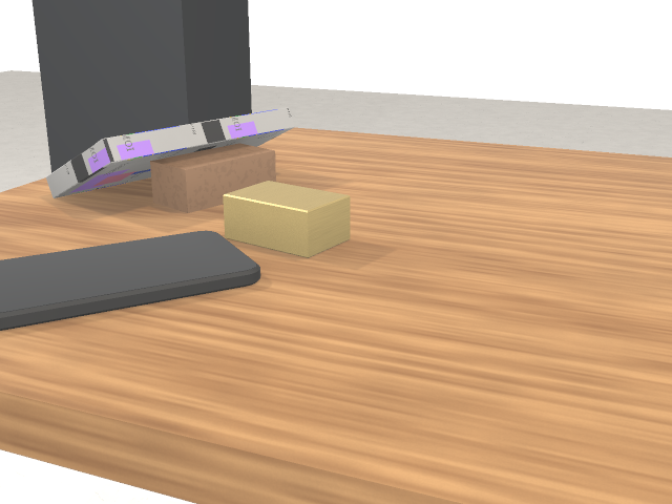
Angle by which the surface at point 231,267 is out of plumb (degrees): 89°
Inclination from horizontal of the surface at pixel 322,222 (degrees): 90°
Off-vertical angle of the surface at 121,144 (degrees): 26°
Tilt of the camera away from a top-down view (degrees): 71°
